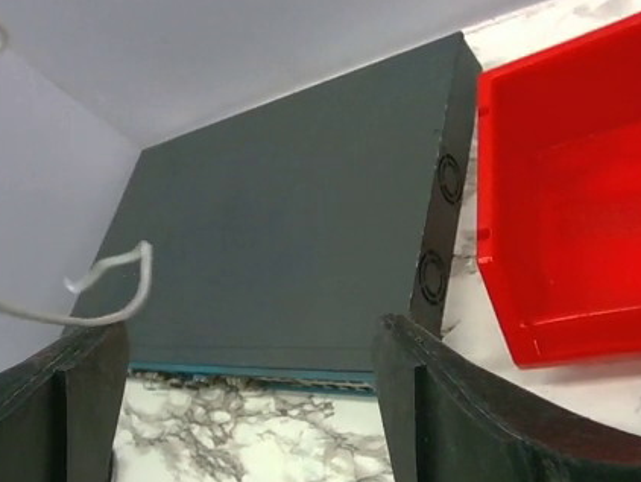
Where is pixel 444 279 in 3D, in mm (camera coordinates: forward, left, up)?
(418, -84, -26)

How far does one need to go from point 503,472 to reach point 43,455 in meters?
0.070

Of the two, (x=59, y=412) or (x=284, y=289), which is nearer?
(x=59, y=412)

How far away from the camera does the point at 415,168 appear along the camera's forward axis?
439mm

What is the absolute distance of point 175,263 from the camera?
572mm

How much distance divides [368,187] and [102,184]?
1.672ft

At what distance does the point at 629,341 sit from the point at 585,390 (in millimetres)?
46

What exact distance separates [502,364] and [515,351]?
0.149 feet

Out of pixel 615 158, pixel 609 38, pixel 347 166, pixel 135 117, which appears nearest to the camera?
pixel 609 38

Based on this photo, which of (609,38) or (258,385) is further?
(258,385)

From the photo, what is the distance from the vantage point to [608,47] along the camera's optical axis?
35.5cm

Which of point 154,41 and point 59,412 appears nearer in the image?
point 59,412

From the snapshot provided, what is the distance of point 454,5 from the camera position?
1.805 ft

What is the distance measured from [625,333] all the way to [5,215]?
2.267 ft

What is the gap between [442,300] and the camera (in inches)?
16.26

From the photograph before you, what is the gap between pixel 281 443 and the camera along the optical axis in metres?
0.441

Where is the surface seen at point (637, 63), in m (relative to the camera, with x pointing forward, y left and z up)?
(0.360, -0.183, 0.103)

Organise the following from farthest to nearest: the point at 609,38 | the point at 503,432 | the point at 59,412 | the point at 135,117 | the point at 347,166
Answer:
the point at 135,117
the point at 347,166
the point at 609,38
the point at 59,412
the point at 503,432

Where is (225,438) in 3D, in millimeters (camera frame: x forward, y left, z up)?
(477, 77, -161)

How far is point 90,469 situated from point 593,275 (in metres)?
0.322

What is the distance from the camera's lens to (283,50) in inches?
25.64

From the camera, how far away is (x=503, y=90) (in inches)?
15.26

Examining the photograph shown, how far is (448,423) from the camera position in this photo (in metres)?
0.091
